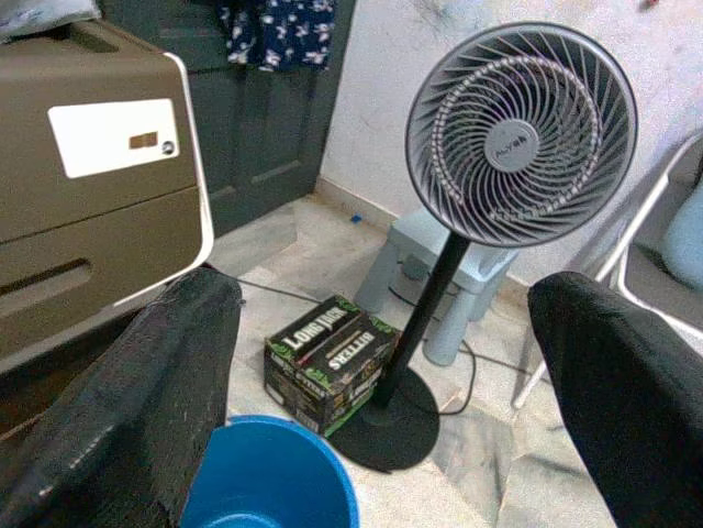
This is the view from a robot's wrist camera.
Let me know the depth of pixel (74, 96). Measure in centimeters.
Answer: From where the picture was taken, pixel (74, 96) is about 31.1 centimeters away.
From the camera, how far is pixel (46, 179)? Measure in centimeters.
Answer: The depth of pixel (46, 179) is 30.8 centimeters.
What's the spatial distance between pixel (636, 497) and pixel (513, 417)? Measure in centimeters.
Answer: Going straight from pixel (636, 497) to pixel (513, 417) covers 109.0 centimeters.
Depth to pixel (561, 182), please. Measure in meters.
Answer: Pixel (561, 182) has a depth from the camera of 0.519 meters.
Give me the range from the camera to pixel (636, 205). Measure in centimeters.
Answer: Seen from the camera, pixel (636, 205) lies at a depth of 115.2 centimeters.
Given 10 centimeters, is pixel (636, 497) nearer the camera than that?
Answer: Yes.
